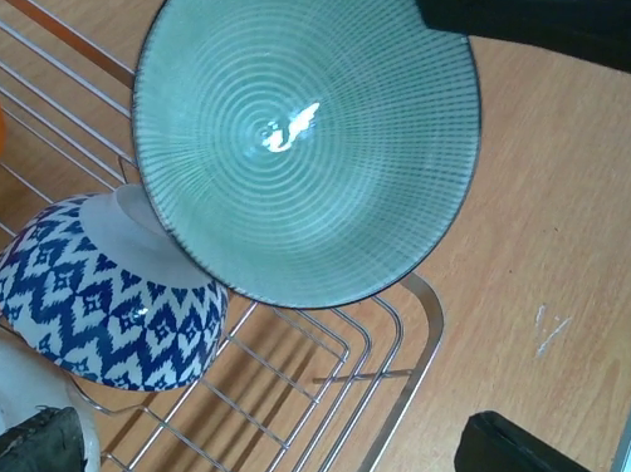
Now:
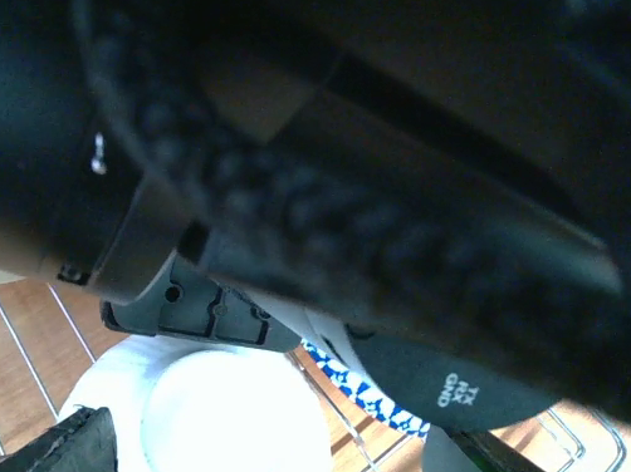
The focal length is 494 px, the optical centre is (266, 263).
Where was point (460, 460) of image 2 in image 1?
on the gripper
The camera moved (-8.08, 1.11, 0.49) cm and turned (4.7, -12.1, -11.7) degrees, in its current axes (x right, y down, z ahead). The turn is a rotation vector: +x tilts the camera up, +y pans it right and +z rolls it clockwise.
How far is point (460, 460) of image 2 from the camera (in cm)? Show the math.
Match in image 1: it moves with the camera, so can't triangulate
Depth by eye ≈ 7.7 cm
